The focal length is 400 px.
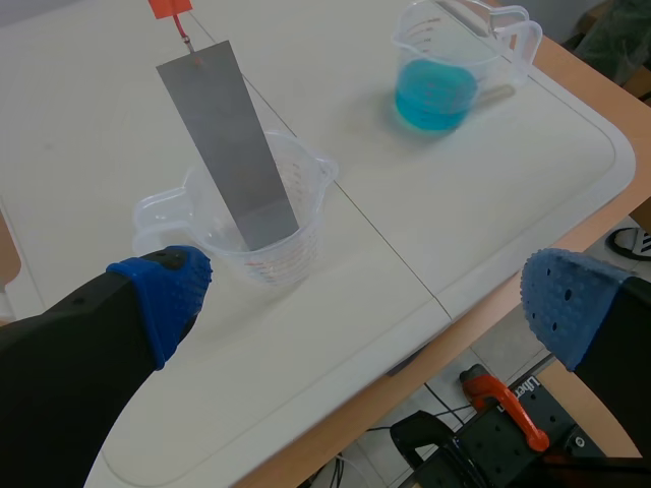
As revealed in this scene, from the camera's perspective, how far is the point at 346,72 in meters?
0.423

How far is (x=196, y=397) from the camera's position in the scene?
0.905 feet

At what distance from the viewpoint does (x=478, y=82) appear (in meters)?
0.346

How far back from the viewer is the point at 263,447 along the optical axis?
0.866 ft

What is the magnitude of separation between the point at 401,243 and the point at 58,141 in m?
0.332

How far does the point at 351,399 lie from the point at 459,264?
0.448 ft

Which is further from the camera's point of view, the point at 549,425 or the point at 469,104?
the point at 549,425

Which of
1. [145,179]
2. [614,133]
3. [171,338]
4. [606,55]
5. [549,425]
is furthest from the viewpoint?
[606,55]

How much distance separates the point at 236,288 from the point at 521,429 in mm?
379

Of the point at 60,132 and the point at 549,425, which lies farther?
the point at 549,425

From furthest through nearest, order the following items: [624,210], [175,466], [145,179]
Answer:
[624,210] → [145,179] → [175,466]

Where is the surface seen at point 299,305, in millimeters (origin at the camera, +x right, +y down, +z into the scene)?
(-23, 41, 307)

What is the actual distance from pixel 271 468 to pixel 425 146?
38.9 cm

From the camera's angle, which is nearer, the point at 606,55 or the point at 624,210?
the point at 624,210

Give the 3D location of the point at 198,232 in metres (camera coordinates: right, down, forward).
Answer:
(-0.082, -0.012, 0.251)

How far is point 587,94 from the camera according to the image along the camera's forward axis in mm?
728

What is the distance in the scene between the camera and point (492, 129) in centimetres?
39.1

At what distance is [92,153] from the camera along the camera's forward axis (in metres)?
0.368

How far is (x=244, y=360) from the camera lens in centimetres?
28.8

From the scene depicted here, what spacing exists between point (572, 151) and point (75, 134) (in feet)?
1.558

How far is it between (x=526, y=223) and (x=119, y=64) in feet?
1.435

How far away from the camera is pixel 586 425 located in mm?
472

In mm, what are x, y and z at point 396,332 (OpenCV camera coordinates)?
(50, 61, 299)
